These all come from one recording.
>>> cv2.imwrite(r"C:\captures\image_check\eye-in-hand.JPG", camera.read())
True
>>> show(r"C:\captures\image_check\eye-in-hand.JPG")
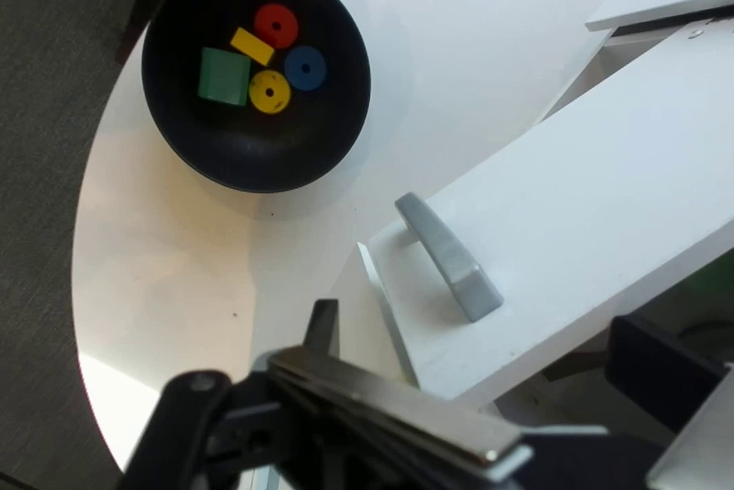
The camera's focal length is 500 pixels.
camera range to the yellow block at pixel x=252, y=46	399 millimetres
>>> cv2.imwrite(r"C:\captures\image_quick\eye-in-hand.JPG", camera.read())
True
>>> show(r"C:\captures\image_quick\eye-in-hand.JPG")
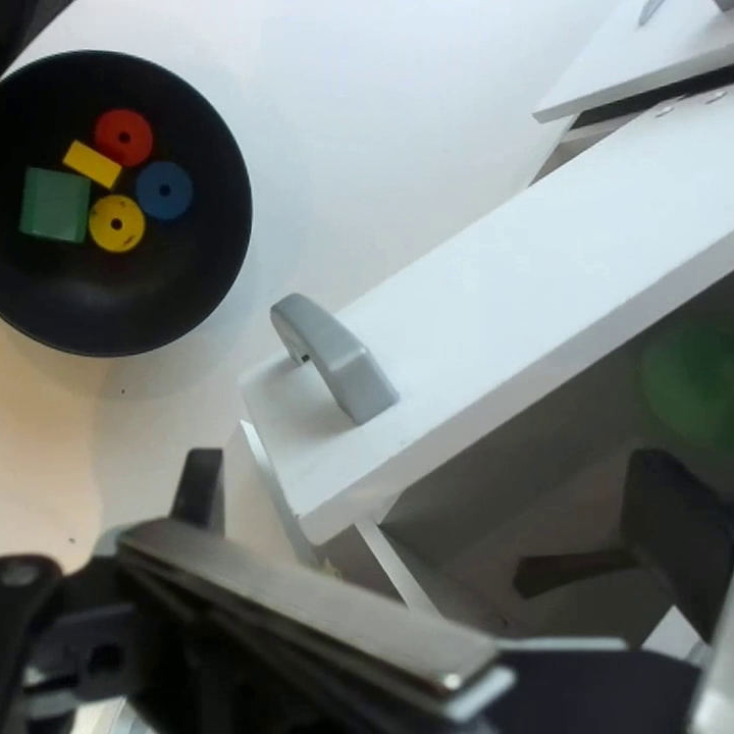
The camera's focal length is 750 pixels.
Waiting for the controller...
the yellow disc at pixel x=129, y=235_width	35 millimetres
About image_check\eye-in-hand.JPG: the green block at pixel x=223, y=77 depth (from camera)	402 millimetres
